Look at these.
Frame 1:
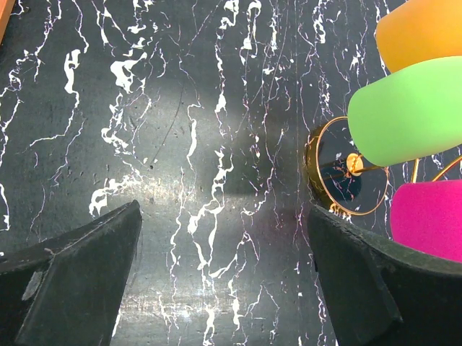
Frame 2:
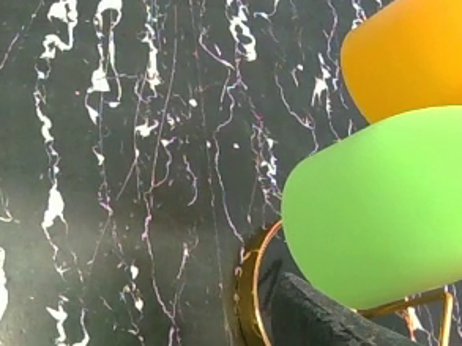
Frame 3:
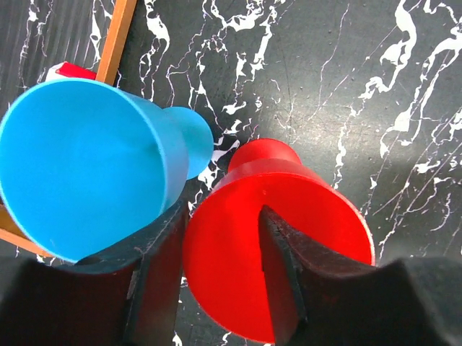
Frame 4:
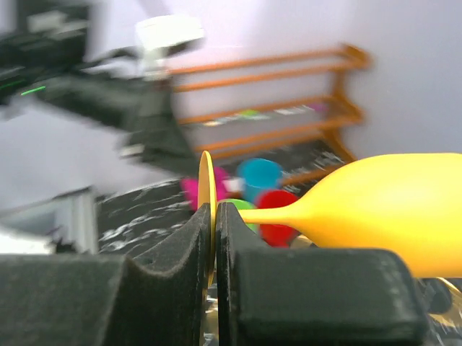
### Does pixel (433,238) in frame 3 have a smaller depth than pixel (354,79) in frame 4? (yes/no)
yes

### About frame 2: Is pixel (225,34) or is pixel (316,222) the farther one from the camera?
pixel (225,34)

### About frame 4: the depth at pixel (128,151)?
283 mm

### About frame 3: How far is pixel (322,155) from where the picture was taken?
271 mm

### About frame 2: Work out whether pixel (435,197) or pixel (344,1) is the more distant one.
pixel (344,1)

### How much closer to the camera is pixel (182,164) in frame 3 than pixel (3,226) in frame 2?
220 mm

